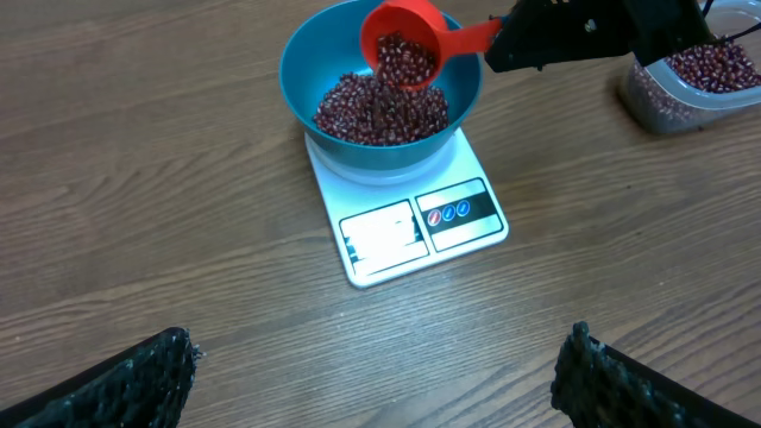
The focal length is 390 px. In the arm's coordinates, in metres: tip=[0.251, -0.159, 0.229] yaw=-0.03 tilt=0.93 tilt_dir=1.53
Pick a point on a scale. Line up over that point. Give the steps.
Scale: at (404, 226)
Spot straight below the gripper: (373, 392)
Offset right in the image ≈ 0.024 m
Offset up in the image ≈ 0.136 m
Image right, in the arm's axes = (cos(yaw), sin(yaw)) = (cos(-0.03), sin(-0.03)) = (1.000, -0.030)
Image up, in the arm's axes = (-sin(yaw), cos(yaw)) = (0.030, 1.000)
Move = offset right · image right + offset up · image up = 0.024 · (1.000, -0.030) + 0.136 · (0.030, 1.000) = (0.028, 0.135) m
New position = tip + move = (0.251, -0.159) + (0.028, 0.135) = (0.279, -0.024) m
Length of the move = √(0.028² + 0.135²) = 0.138 m
Lined up already (within 0.02 m)? 0.138 ≥ 0.02, so no
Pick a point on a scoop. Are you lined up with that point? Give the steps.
Scoop: at (404, 42)
Spot straight below the gripper: (373, 392)
Offset right in the image ≈ 0.016 m
Offset up in the image ≈ 0.225 m
Image right, in the arm's axes = (cos(yaw), sin(yaw)) = (cos(-0.03), sin(-0.03)) = (1.000, -0.030)
Image up, in the arm's axes = (-sin(yaw), cos(yaw)) = (0.030, 1.000)
Move = offset right · image right + offset up · image up = 0.016 · (1.000, -0.030) + 0.225 · (0.030, 1.000) = (0.023, 0.225) m
New position = tip + move = (0.251, -0.159) + (0.023, 0.225) = (0.274, 0.066) m
Length of the move = √(0.023² + 0.225²) = 0.226 m
Lined up (within 0.02 m)? 0.226 ≥ 0.02, so no
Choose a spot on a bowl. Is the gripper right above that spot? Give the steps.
Bowl: at (293, 85)
Spot straight below the gripper: (373, 392)
Offset right in the image ≈ -0.076 m
Offset up in the image ≈ 0.237 m
Image right, in the arm's axes = (cos(yaw), sin(yaw)) = (cos(-0.03), sin(-0.03)) = (1.000, -0.030)
Image up, in the arm's axes = (-sin(yaw), cos(yaw)) = (0.030, 1.000)
Move = offset right · image right + offset up · image up = -0.076 · (1.000, -0.030) + 0.237 · (0.030, 1.000) = (-0.069, 0.239) m
New position = tip + move = (0.251, -0.159) + (-0.069, 0.239) = (0.182, 0.080) m
Length of the move = √((-0.069)² + 0.239²) = 0.249 m
Lined up (within 0.02 m)? 0.249 ≥ 0.02, so no
